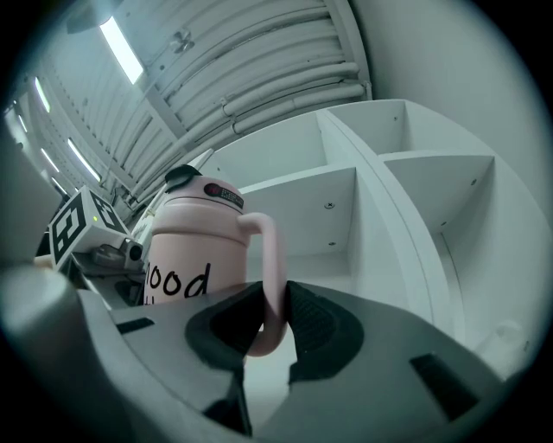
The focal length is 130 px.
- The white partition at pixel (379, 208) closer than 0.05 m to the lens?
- Nope
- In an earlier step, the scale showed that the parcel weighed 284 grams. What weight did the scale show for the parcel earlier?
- The scale showed 284 grams.
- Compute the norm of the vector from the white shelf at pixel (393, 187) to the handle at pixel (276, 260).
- They're about 0.117 m apart.
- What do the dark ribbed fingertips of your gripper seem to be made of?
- Black rubber or soft plastic
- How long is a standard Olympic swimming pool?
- A standard Olympic swimming pool is 50 metres long.
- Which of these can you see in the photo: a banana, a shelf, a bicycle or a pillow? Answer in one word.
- Shelf
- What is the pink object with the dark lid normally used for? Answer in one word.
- Drinking
